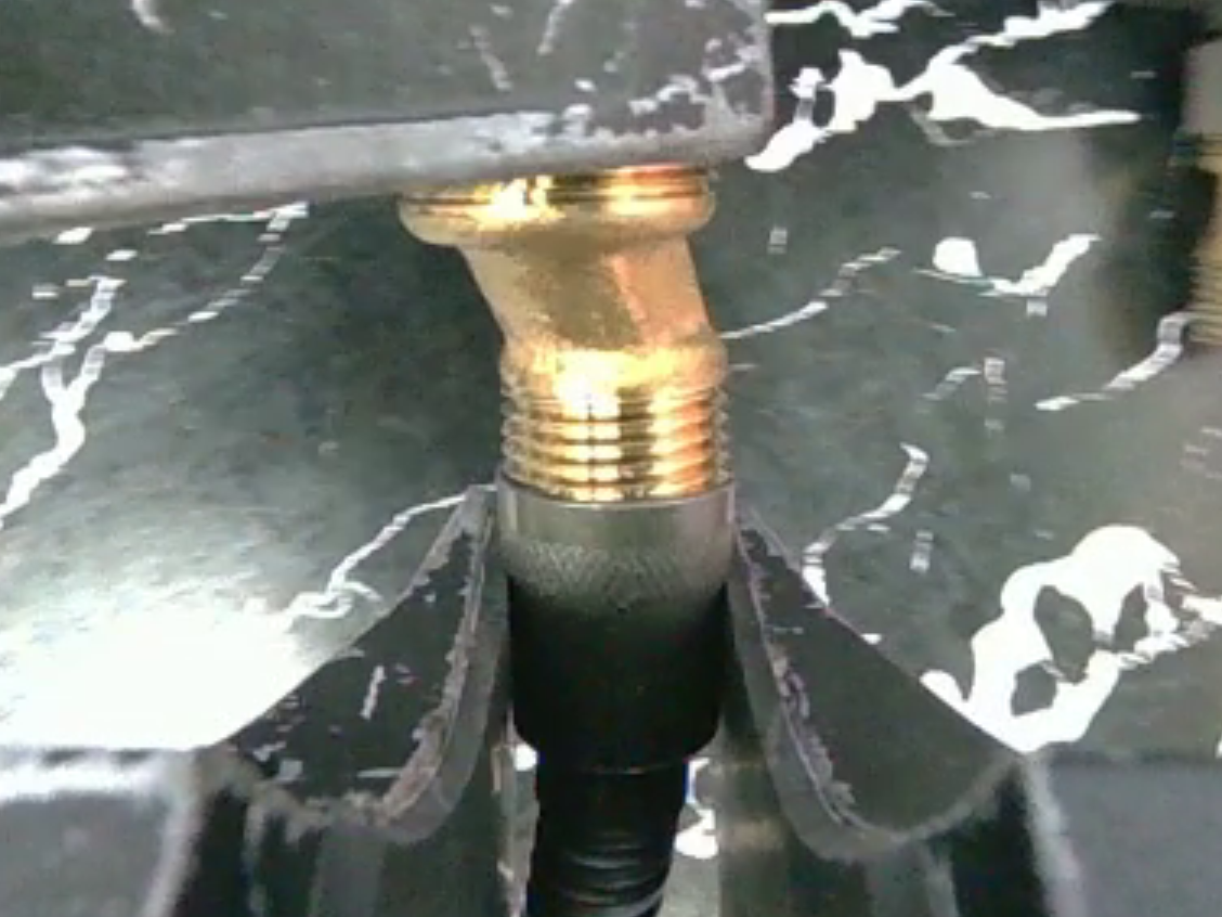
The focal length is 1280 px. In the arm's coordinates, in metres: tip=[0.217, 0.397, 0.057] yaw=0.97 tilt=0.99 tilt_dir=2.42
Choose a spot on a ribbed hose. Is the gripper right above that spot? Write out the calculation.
Ribbed hose: pixel (606, 827)
Where the gripper would land: (578, 523)
Gap right in the picture ≈ -0.008 m (measured parallel to the ground, though from here the point appears right of the landing spot)
Gap up in the picture ≈ -0.026 m
Picture right, in the arm's axes = (cos(yaw), sin(yaw)) = (cos(0.97), sin(0.97)) = (0.565, 0.825)
Picture up, in the arm's axes = (-sin(yaw), cos(yaw)) = (-0.825, 0.565)
Move = gap right × picture right + gap up × picture up = -0.008 × (0.565, 0.825) + (-0.026) × (-0.825, 0.565) = (0.017, -0.021) m
New position = tip + move = (0.217, 0.397) + (0.017, -0.021) = (0.234, 0.376) m
Length of the move = √(0.017² + (-0.021)²) = 0.027 m
Lined up (within 0.02 m)? 0.027 ≥ 0.02, so no
